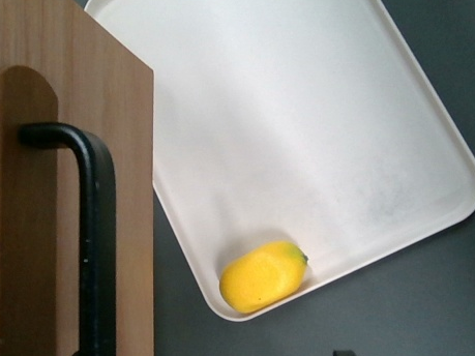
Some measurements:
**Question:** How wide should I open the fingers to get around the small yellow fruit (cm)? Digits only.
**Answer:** 4.8

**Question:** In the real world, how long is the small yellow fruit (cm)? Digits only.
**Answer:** 8.1

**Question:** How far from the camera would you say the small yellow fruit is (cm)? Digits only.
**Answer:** 33.9

